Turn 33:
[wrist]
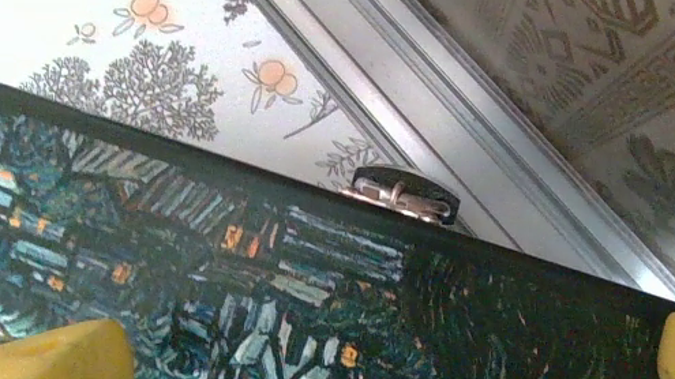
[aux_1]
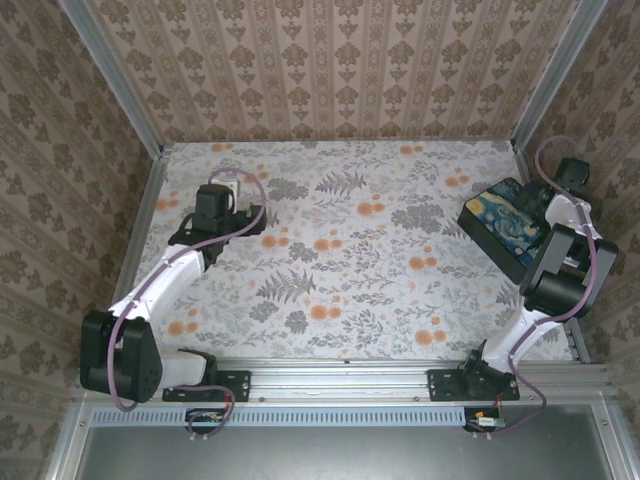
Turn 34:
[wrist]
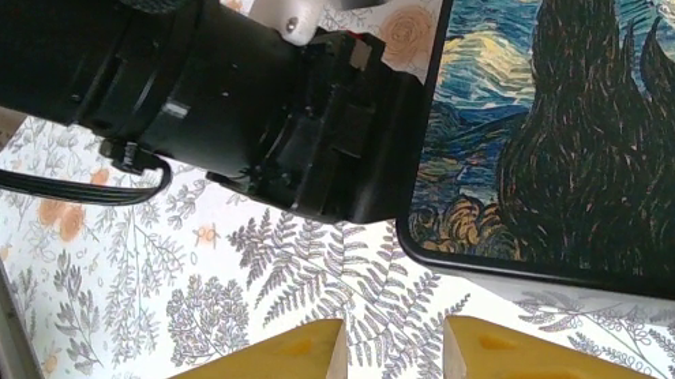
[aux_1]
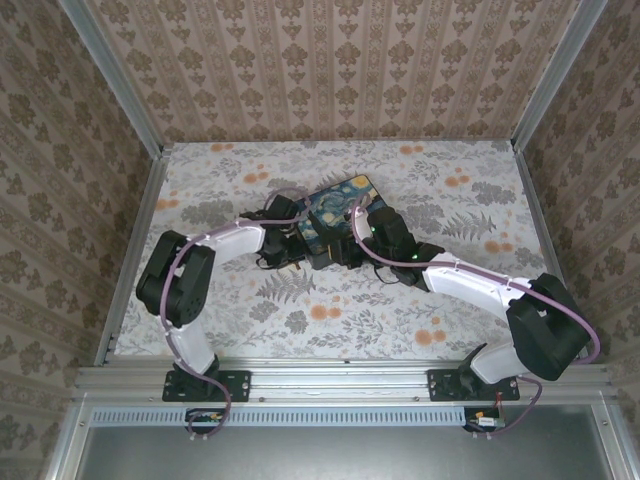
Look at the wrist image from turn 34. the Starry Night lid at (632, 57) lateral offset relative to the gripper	Right by 70 millimetres
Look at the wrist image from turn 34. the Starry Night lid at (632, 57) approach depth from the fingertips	79 millimetres
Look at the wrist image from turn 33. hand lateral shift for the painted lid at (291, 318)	Left by 19 millimetres
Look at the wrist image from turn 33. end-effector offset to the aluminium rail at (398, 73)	Right by 4 millimetres, up by 10 millimetres and forward by 120 millimetres
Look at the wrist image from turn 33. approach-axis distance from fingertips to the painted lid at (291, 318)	6 millimetres
